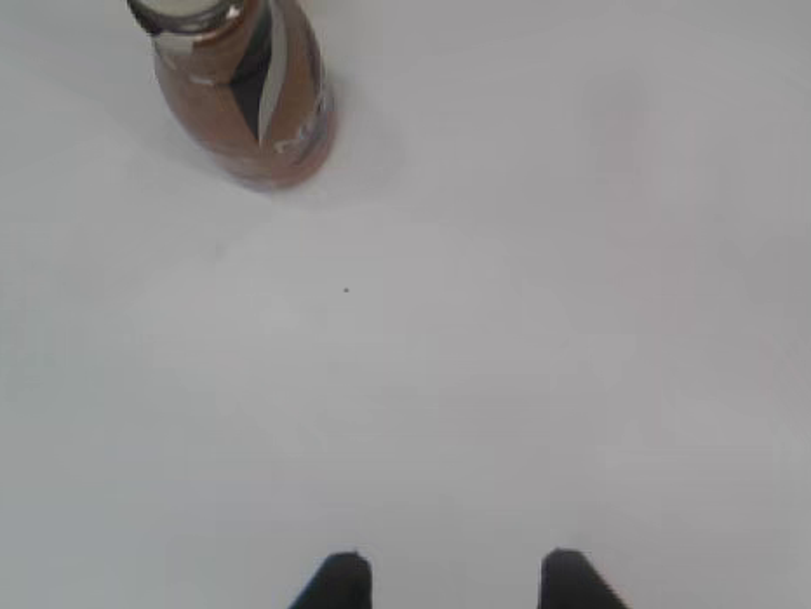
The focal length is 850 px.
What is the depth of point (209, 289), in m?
0.383
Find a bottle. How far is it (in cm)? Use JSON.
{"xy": [239, 61], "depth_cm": 25.8}
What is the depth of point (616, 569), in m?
0.390
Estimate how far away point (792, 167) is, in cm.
38.6
